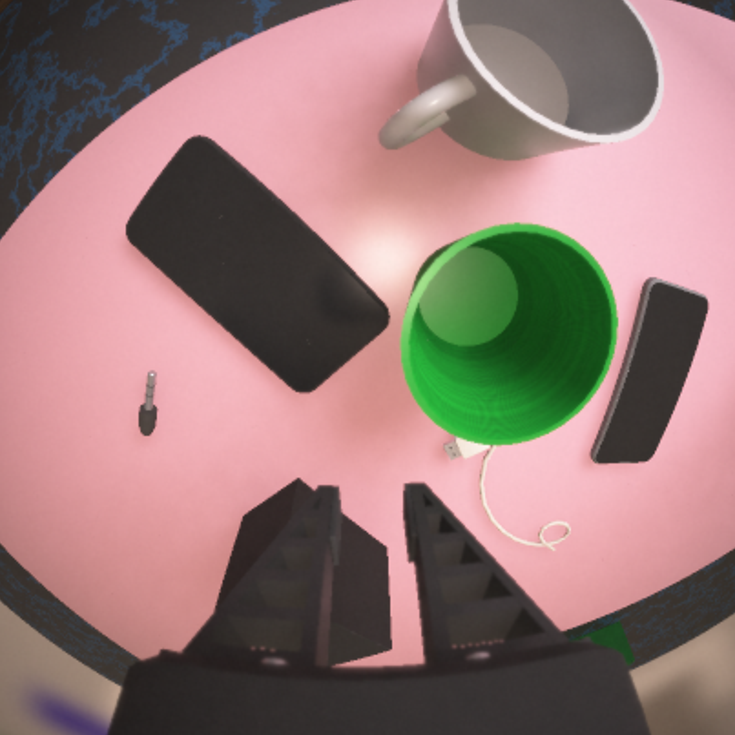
**which of the box @ column 351, row 579 and the phone @ column 254, row 265 does the camera see from farther away**
box

**What distance separates the mug @ column 531, row 61 from the camera, in cm? Digits only.**
14.0

**How far are the plug @ column 462, row 447 and the cup @ column 507, row 332 from each other, in cm? Digits only.**
8.2

**Could you estimate how far the cup @ column 507, row 332 is from the camera, in cm? Digits only.**
20.1

**what depth is the plug @ column 462, row 447 at
In cm, please. Digits only.**
23.4

